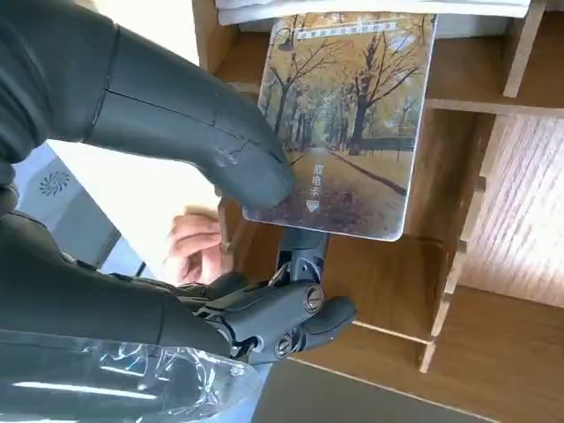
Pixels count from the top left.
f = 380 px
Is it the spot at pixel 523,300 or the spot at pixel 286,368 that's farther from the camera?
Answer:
the spot at pixel 286,368
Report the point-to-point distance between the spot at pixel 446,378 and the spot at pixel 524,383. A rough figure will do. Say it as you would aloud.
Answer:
four centimetres
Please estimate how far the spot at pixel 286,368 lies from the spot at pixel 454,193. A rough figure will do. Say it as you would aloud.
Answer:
twenty centimetres
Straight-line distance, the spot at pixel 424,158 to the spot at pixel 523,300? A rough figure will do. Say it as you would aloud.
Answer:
ten centimetres
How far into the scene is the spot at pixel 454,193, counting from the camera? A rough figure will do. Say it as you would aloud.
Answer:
eighteen centimetres
